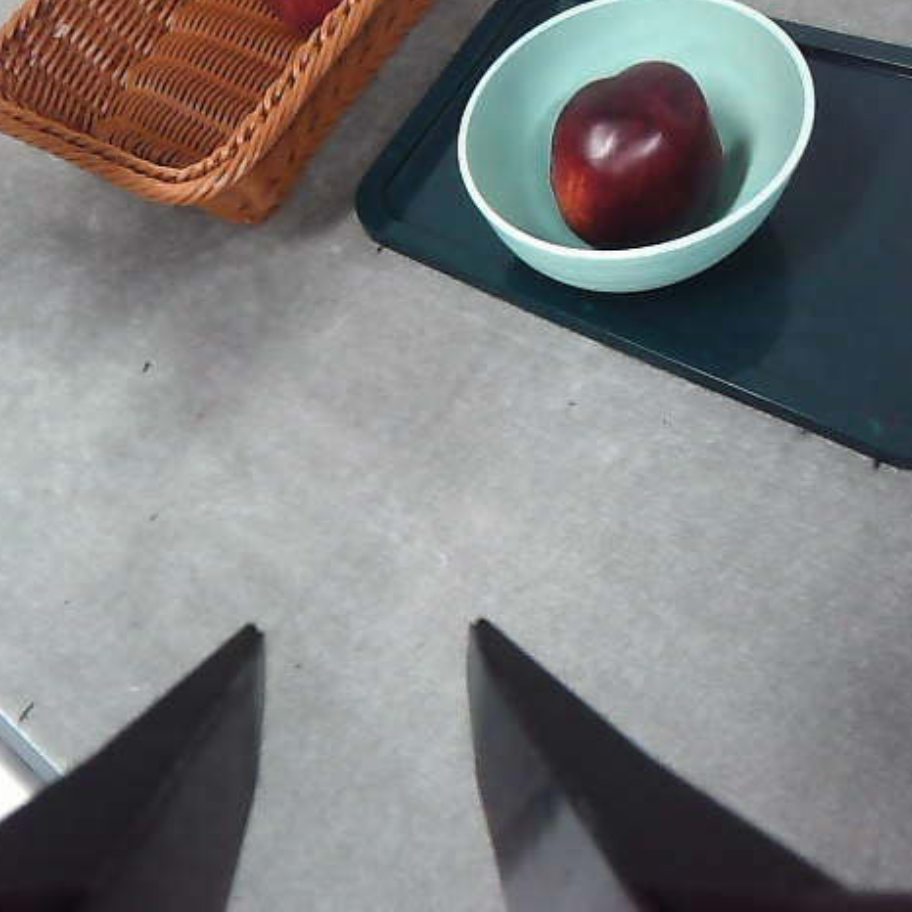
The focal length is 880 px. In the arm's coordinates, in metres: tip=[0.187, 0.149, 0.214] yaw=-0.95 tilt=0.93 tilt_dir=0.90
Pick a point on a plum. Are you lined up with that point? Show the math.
Plum: at (635, 149)
Spot straight below the gripper: (573, 812)
Gap right in the image ≈ 0.054 m
Gap up in the image ≈ 0.206 m
Image right, in the arm's axes = (cos(yaw), sin(yaw)) = (cos(-0.95), sin(-0.95)) = (0.582, -0.813)
Image up, in the arm's axes = (-sin(yaw), cos(yaw)) = (0.813, 0.582)
Move = gap right × image right + gap up × image up = 0.054 × (0.582, -0.813) + 0.206 × (0.813, 0.582) = (0.199, 0.076) m
Target = tip + move = (0.187, 0.149) + (0.199, 0.076) = (0.386, 0.225) m
Distance to move = √(0.199² + 0.076²) = 0.213 m
Lined up (within 0.02 m)? 0.213 ≥ 0.02, so no
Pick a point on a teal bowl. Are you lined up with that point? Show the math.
Teal bowl: at (503, 190)
Spot straight below the gripper: (573, 812)
Gap right in the image ≈ 0.004 m
Gap up in the image ≈ 0.219 m
Image right, in the arm's axes = (cos(yaw), sin(yaw)) = (cos(-0.95), sin(-0.95)) = (0.582, -0.813)
Image up, in the arm's axes = (-sin(yaw), cos(yaw)) = (0.813, 0.582)
Move = gap right × image right + gap up × image up = 0.004 × (0.582, -0.813) + 0.219 × (0.813, 0.582) = (0.180, 0.124) m
Target = tip + move = (0.187, 0.149) + (0.180, 0.124) = (0.367, 0.273) m
Distance to move = √(0.180² + 0.124²) = 0.219 m
Lined up (within 0.02 m)? 0.219 ≥ 0.02, so no
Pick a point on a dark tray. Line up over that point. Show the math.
Dark tray: at (875, 364)
Spot straight below the gripper: (573, 812)
Gap right in the image ≈ 0.119 m
Gap up in the image ≈ 0.139 m
Image right, in the arm's axes = (cos(yaw), sin(yaw)) = (cos(-0.95), sin(-0.95)) = (0.582, -0.813)
Image up, in the arm's axes = (-sin(yaw), cos(yaw)) = (0.813, 0.582)
Move = gap right × image right + gap up × image up = 0.119 × (0.582, -0.813) + 0.139 × (0.813, 0.582) = (0.182, -0.016) m
Target = tip + move = (0.187, 0.149) + (0.182, -0.016) = (0.369, 0.133) m
Distance to move = √(0.182² + (-0.016)²) = 0.183 m
Already lined up (within 0.02 m)? 0.183 ≥ 0.02, so no
